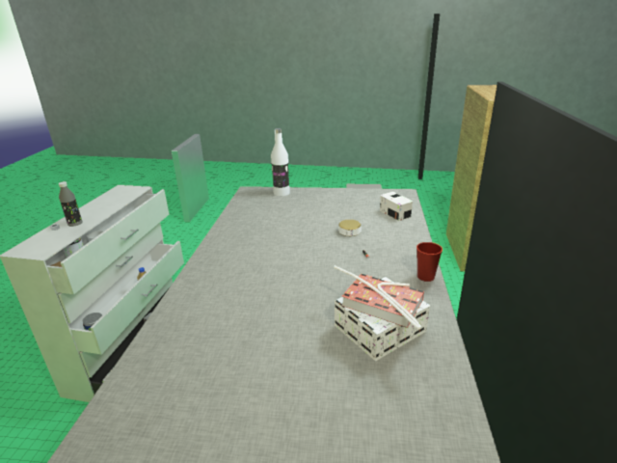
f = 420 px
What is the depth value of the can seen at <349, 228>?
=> 155 centimetres
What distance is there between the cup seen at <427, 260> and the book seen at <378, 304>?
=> 31 centimetres
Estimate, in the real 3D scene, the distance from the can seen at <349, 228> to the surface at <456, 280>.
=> 155 centimetres
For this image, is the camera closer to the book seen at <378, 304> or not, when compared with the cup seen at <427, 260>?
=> yes
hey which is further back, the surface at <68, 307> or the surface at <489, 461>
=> the surface at <68, 307>
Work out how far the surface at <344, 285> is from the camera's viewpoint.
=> 128 centimetres
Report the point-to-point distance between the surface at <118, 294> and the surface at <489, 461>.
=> 196 centimetres
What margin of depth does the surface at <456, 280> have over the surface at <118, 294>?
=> 60 centimetres
